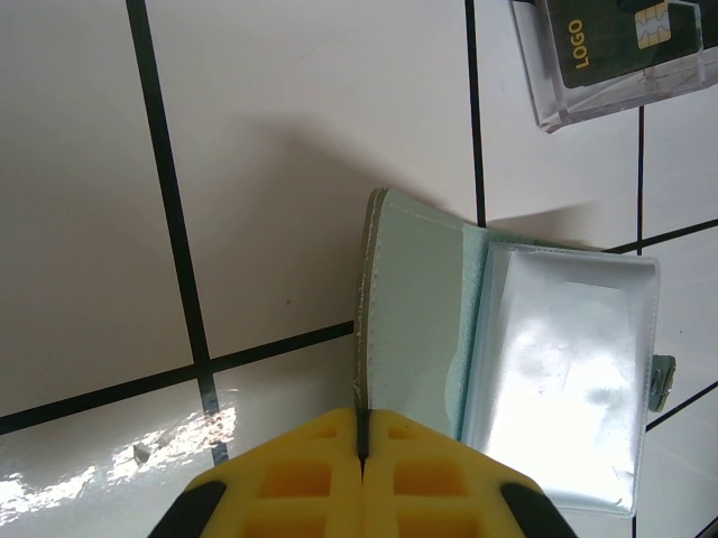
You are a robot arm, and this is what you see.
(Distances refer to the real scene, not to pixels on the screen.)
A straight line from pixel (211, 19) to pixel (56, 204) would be 55 millimeters long.
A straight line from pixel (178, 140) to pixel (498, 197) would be 107 millimeters long.
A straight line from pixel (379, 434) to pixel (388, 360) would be 45 millimeters long.
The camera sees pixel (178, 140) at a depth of 104 millimeters.
